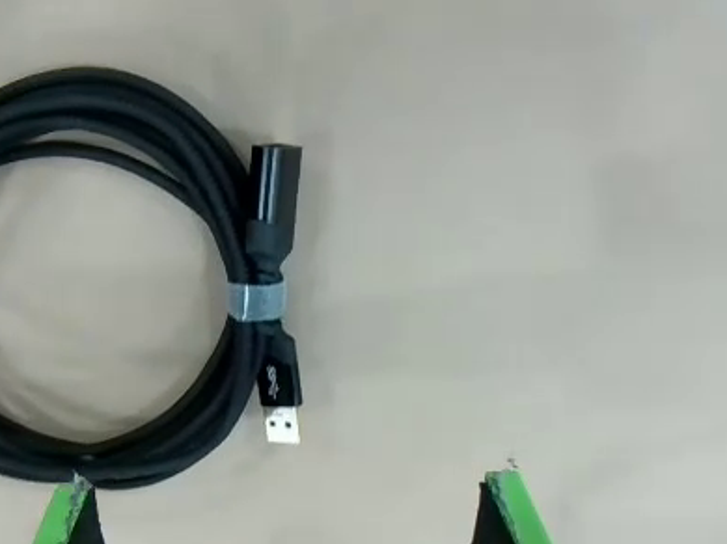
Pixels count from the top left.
How far is point 414,107 from me, looking through this camera in centimetres?

21.0 cm

How far is point 34,429 from me, looking through this camera in centimetres?

20.8 cm

How far is point 427,405 from me, looking through this camera in centimetres?

23.5 cm

